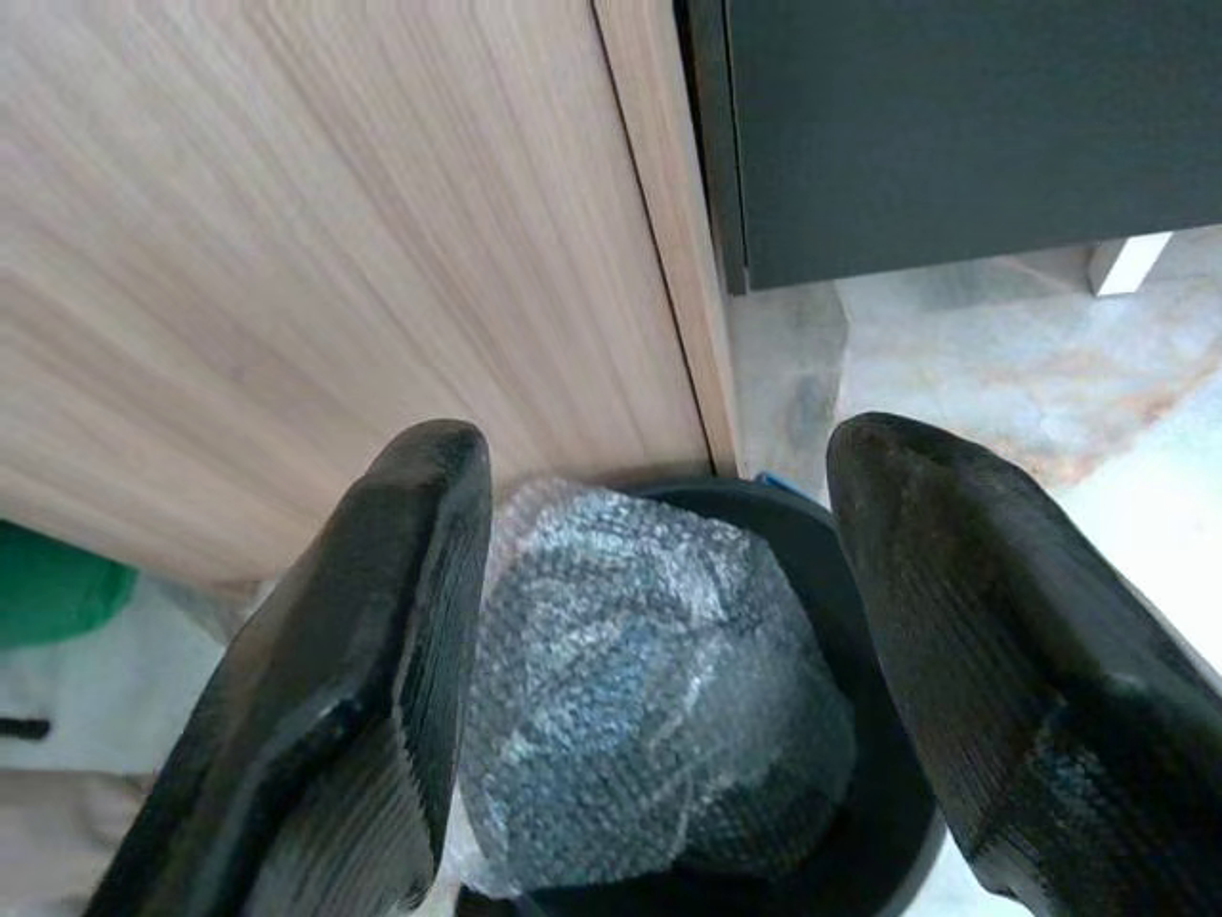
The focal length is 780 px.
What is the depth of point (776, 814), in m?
0.507
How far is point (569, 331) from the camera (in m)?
0.369
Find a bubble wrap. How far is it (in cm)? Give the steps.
Pixel: (659, 721)
Edge pixels: (657, 503), (657, 870)
Size in pixels = 870 − 503 = 367 px
True size ≈ 22.4 cm
Distance from the camera = focal length × true size ÷ size in pixels = 780 × 22.4 ÷ 367 = 47.6 cm
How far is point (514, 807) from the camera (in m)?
0.435
